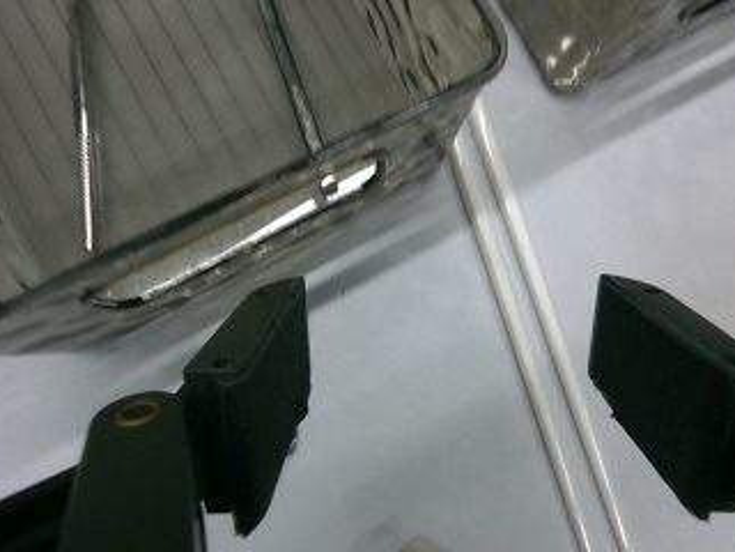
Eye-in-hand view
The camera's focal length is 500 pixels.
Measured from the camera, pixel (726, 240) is 7in away.
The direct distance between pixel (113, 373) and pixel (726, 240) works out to 9in.
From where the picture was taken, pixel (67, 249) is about 7in away.
